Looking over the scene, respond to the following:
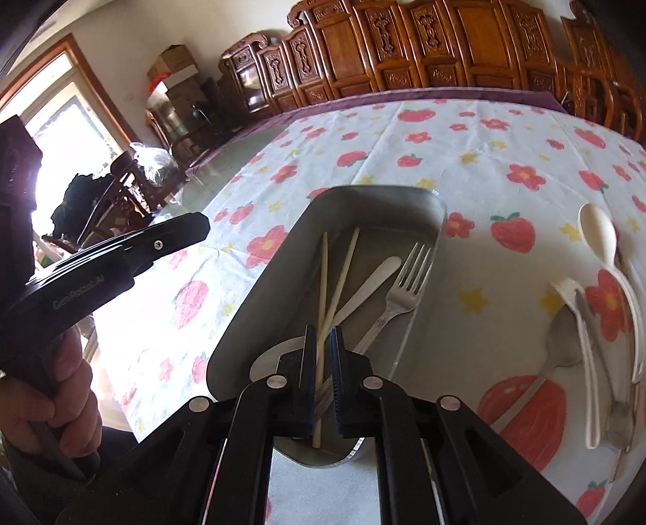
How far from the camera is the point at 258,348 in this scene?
19.4 cm

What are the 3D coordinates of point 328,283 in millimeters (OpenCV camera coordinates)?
(6, 10, 229)

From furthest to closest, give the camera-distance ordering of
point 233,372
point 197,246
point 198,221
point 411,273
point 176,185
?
point 176,185
point 197,246
point 411,273
point 233,372
point 198,221

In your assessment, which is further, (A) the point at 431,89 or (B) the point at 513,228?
(A) the point at 431,89

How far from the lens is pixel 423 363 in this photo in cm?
15.6

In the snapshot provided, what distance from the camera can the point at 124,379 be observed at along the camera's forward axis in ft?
0.88

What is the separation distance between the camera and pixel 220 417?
0.07 m

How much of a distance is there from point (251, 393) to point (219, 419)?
0.01 meters

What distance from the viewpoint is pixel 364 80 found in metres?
0.96

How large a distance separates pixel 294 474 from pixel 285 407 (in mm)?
122

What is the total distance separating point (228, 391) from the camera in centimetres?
15.8

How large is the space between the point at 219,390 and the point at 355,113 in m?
0.61

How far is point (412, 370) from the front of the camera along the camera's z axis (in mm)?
156

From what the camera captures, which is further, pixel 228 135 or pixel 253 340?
pixel 228 135

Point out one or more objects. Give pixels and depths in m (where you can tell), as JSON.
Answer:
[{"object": "metal tray", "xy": [262, 290], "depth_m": 0.193}, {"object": "steel spoon", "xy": [561, 343]}, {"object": "cream spoon", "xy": [372, 282], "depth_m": 0.202}, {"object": "cream fork", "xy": [581, 322]}, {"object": "steel fork", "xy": [404, 290], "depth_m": 0.193}]

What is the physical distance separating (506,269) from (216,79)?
2101 mm

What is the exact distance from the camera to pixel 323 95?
112.4 centimetres

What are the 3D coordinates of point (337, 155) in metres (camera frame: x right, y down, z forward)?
(0.027, -0.198, 0.388)
